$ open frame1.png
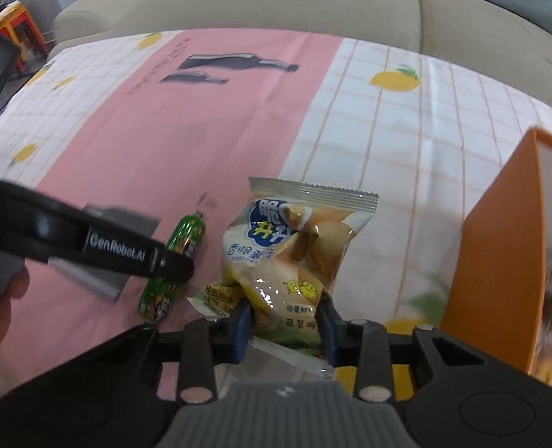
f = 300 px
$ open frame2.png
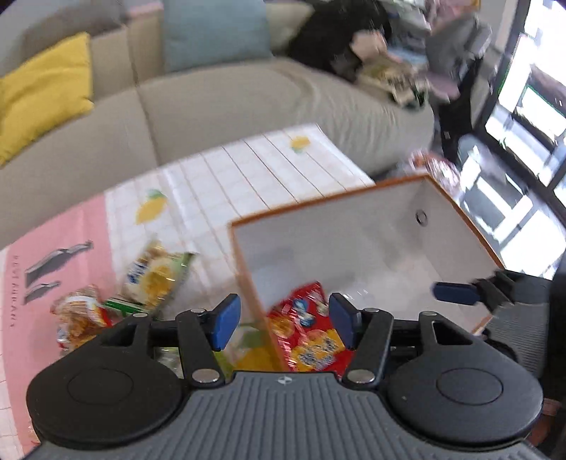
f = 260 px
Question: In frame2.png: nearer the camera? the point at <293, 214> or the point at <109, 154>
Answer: The point at <293, 214>.

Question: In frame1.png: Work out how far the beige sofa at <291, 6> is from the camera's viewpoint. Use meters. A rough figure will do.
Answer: About 0.48 m.

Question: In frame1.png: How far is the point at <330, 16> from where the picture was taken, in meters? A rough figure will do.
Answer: About 0.45 m.

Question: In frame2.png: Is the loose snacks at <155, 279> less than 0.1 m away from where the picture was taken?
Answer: No.

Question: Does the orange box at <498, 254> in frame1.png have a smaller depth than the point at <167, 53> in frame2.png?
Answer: Yes.

